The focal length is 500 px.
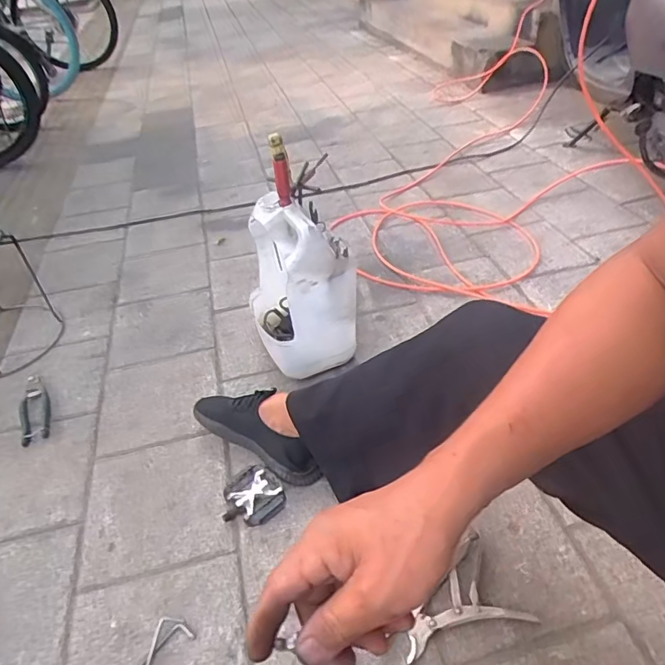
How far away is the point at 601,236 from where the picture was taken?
1.393 m

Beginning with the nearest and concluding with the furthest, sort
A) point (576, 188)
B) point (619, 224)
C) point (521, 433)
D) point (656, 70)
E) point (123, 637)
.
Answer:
point (521, 433), point (123, 637), point (656, 70), point (619, 224), point (576, 188)

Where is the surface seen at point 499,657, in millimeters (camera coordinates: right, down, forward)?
(220, 428, 657)

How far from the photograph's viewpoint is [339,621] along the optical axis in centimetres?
29.7

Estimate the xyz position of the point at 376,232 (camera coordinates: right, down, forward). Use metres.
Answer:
(0.130, -0.294, 1.472)

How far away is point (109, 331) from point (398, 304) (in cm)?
69.7

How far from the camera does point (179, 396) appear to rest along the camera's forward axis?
1038mm

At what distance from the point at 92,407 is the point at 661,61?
1.513 m

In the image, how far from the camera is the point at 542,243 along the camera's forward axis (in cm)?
137.3

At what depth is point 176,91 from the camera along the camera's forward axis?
7.626 feet

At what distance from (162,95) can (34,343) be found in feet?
5.288

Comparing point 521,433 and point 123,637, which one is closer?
point 521,433

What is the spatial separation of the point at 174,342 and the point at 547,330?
3.143 ft

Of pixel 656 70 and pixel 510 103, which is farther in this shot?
pixel 510 103

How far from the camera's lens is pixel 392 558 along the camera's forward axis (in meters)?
0.295

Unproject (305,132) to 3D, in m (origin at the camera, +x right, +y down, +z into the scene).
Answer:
(-0.122, -0.902, 2.250)

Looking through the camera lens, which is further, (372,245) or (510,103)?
(510,103)

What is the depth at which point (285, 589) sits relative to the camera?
0.315 m

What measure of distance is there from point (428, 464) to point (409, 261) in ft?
3.544

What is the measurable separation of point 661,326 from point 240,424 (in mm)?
685

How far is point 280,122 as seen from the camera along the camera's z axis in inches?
84.91

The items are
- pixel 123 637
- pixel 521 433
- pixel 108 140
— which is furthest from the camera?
pixel 108 140

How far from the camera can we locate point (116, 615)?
719 mm
